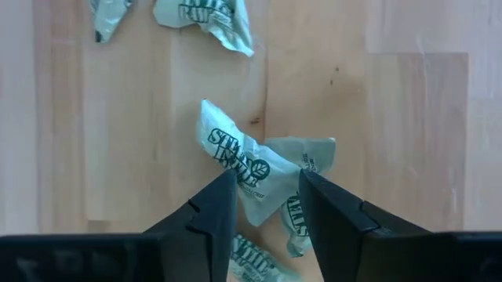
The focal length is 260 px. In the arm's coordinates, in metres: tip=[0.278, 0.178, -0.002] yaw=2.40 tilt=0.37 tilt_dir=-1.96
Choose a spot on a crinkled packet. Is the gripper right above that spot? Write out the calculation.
Crinkled packet: pixel (267, 173)
Where the gripper would land: (274, 183)
Error right in the image ~ -0.002 m
Error up in the image ~ 0.005 m
Image right, in the arm's axes = (cos(yaw), sin(yaw)) = (cos(2.40), sin(2.40)) = (-0.737, 0.675)
Image up, in the arm's axes = (-sin(yaw), cos(yaw)) = (-0.675, -0.737)
Move = error right * image right + error up * image up = -0.002 * (-0.737, 0.675) + 0.005 * (-0.675, -0.737) = (-0.002, -0.005) m
Target = tip + move = (0.278, 0.178) + (-0.002, -0.005) = (0.276, 0.173) m
Length of the move = sqrt((-0.002)**2 + (-0.005)**2) = 0.005 m
Lined up (within 0.02 m)? 0.005 < 0.02, so yes
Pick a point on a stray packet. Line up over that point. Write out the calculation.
Stray packet: pixel (220, 15)
Where the gripper would land: (274, 183)
Error right in the image ~ -0.022 m
Error up in the image ~ 0.070 m
Image right, in the arm's axes = (cos(yaw), sin(yaw)) = (cos(2.40), sin(2.40)) = (-0.737, 0.675)
Image up, in the arm's axes = (-sin(yaw), cos(yaw)) = (-0.675, -0.737)
Move = error right * image right + error up * image up = -0.022 * (-0.737, 0.675) + 0.070 * (-0.675, -0.737) = (-0.031, -0.066) m
Target = tip + move = (0.278, 0.178) + (-0.031, -0.066) = (0.247, 0.112) m
Length of the move = sqrt((-0.031)**2 + (-0.066)**2) = 0.073 m
Lined up before the move (within 0.02 m)? 0.073 >= 0.02, so no
